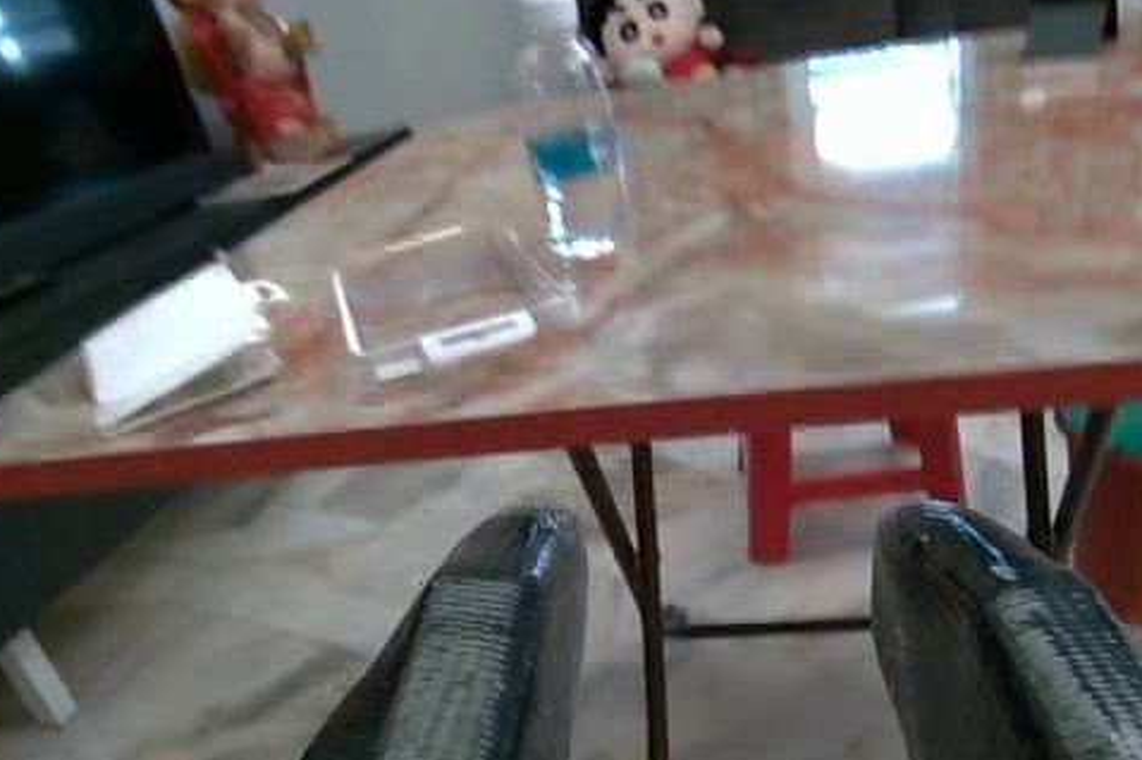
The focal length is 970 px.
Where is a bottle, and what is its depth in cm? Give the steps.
Position in the image: (574, 146)
Endpoints: (529, 131), (613, 114)
Size in pixels = √((613 − 529)² + (131 − 114)²) = 86 px
True size ≈ 4.7 cm
Distance = focal length × true size ÷ size in pixels = 970 × 4.7 ÷ 86 = 53.0 cm
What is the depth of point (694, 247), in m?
0.53
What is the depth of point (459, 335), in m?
0.42
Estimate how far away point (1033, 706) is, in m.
0.06
